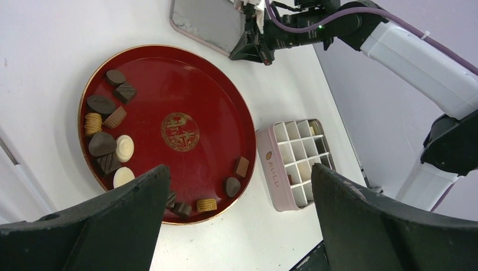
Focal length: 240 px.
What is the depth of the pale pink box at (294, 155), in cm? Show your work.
Real size ≈ 18.7 cm
Edge pixels: (285, 122), (309, 205)
Size in the image = √((309 - 285)² + (205 - 122)²) = 86 px
Depth = focal length · real size / size in the image = 240 · 18.7 / 86 = 52.2 cm
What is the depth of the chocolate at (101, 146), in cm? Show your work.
Real size ≈ 3.1 cm
Edge pixels: (98, 132), (104, 155)
Size in the image = √((104 - 98)² + (155 - 132)²) = 24 px
Depth = focal length · real size / size in the image = 240 · 3.1 / 24 = 31.0 cm
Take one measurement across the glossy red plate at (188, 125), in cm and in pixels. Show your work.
Real size ≈ 29.7 cm
Edge pixels: (86, 86), (250, 177)
Size in the image = √((250 - 86)² + (177 - 86)²) = 188 px
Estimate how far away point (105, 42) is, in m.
0.384
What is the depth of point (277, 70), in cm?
65.1
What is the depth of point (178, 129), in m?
0.416
